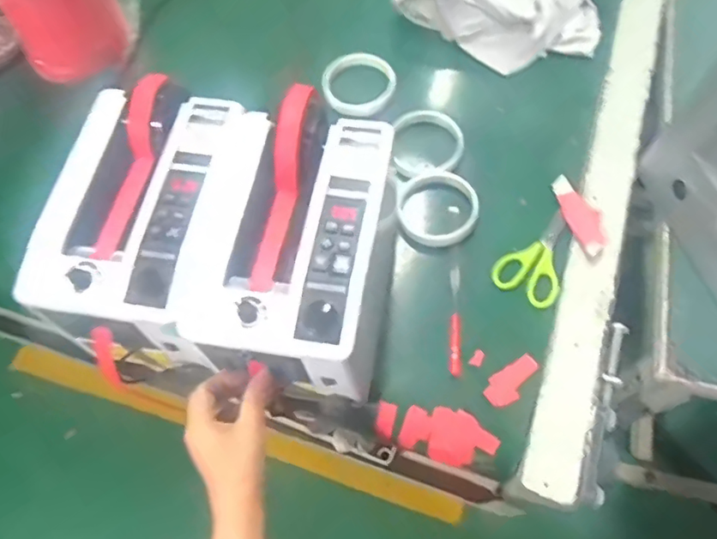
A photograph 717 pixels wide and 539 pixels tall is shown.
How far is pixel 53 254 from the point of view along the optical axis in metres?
0.435

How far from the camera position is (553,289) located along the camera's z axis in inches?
21.87

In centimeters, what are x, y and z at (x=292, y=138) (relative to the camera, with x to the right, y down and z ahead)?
(-5.4, -10.7, 45.9)

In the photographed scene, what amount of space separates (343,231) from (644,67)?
46.4cm

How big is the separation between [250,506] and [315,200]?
23.1 centimetres

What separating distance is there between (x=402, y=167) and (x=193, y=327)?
0.315 metres

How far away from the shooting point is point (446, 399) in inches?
20.17

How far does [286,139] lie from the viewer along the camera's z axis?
46.1 centimetres

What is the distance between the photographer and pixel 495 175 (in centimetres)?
61.0

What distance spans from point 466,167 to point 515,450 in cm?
30.0

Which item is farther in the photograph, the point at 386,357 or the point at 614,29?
the point at 614,29

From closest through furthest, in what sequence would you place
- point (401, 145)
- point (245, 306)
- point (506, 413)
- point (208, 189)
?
point (245, 306), point (208, 189), point (506, 413), point (401, 145)

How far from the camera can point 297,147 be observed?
45.9 cm

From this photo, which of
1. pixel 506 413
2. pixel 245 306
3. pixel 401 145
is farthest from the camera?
pixel 401 145

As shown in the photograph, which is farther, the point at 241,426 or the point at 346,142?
the point at 346,142

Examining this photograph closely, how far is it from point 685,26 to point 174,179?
72.1 cm

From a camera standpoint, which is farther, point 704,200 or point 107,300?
point 704,200

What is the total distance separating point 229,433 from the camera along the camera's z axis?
418 mm

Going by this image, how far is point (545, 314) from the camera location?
546 millimetres

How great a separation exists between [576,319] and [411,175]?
0.232 metres

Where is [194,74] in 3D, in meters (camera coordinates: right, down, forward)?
(-0.260, -0.309, 0.886)

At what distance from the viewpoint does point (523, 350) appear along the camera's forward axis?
528 mm

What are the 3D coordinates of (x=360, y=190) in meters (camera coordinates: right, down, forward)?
(0.002, -0.063, 0.446)
